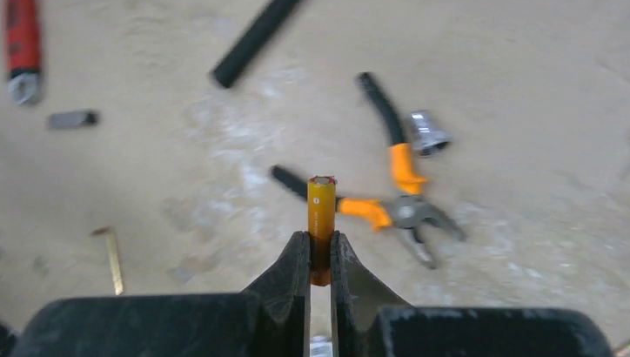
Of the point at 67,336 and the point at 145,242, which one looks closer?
the point at 67,336

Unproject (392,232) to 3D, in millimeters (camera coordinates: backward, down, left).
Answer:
(-266, 38, -55)

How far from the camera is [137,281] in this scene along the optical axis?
1.092 ft

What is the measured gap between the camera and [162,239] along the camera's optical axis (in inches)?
12.88

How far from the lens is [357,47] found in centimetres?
28.2

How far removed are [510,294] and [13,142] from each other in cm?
47.4

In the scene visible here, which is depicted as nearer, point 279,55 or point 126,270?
point 279,55

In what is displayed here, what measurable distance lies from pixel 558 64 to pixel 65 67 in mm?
427

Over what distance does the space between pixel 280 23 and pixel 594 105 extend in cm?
22.8

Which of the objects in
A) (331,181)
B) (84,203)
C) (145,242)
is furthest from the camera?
(84,203)

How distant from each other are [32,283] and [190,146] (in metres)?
0.216

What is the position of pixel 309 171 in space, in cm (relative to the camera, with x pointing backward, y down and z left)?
(-28.8, -0.5, 0.4)

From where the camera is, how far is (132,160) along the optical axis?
1.122ft

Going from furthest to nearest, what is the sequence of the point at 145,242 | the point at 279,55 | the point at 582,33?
the point at 145,242
the point at 279,55
the point at 582,33

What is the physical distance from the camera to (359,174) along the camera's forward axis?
0.906ft

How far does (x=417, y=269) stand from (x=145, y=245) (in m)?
0.229

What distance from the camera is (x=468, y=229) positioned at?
9.84 inches

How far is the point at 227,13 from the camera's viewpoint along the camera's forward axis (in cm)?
32.0

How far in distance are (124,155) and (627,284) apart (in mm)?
391

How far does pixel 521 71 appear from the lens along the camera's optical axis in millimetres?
245

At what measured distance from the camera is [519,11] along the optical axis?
24.8 cm

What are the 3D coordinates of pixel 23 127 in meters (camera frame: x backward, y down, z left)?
(-0.388, -0.052, 0.295)

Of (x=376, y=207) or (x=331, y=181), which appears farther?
(x=376, y=207)
